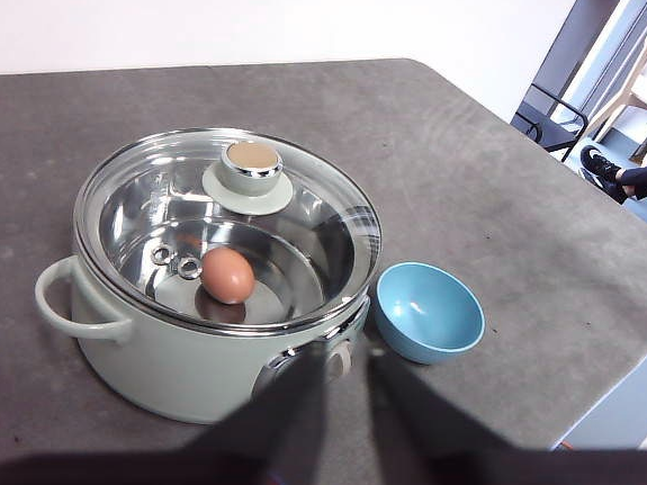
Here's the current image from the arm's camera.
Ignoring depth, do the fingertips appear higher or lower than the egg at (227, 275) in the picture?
lower
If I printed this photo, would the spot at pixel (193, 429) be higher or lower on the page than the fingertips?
lower
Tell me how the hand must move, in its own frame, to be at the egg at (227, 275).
10.3 centimetres to the left, 10.3 centimetres down, 29.0 centimetres forward
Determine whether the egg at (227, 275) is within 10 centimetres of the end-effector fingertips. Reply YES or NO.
NO
